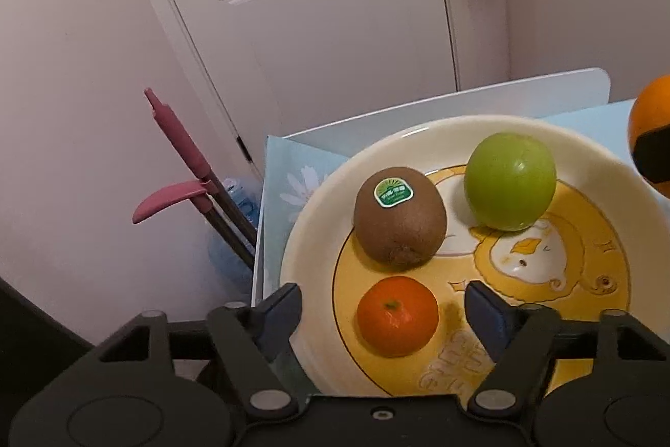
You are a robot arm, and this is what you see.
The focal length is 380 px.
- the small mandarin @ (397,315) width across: 4 cm
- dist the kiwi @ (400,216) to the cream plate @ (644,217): 13 cm
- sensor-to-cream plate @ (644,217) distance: 17 cm
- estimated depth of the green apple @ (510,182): 18 cm
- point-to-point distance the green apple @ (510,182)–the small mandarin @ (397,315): 9 cm
